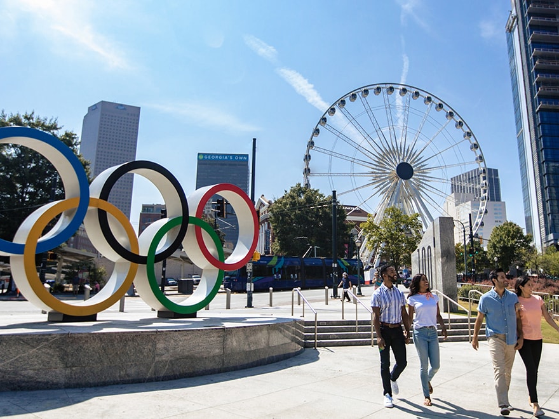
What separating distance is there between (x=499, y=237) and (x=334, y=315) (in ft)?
152

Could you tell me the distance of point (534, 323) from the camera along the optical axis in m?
5.32

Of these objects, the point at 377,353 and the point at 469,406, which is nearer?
the point at 469,406

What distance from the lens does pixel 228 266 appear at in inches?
453

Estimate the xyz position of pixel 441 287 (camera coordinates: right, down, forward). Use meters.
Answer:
(6.06, 2.93, 16.13)

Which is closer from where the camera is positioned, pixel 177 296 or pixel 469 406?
pixel 469 406

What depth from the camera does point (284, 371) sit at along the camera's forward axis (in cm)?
765

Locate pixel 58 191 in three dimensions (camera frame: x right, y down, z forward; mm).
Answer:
(-19134, -1578, 38796)

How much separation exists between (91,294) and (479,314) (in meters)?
33.2

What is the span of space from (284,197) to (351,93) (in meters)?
24.9

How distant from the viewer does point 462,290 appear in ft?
77.6

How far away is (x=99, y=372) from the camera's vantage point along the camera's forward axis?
21.1 ft

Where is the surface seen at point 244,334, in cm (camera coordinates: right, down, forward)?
(-63, 225, 787)

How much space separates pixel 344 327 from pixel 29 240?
24.8 ft

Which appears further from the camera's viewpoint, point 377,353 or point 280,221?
point 280,221

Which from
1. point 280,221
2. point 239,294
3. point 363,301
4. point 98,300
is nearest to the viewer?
point 98,300

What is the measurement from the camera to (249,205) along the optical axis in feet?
40.0

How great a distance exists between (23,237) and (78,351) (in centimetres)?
318

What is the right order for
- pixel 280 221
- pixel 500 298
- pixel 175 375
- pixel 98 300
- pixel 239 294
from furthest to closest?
pixel 280 221 → pixel 239 294 → pixel 98 300 → pixel 175 375 → pixel 500 298

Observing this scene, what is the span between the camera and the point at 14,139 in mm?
8704

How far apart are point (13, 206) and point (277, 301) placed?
2397 centimetres

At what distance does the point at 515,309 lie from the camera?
5.32m

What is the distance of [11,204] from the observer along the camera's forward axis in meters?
35.5
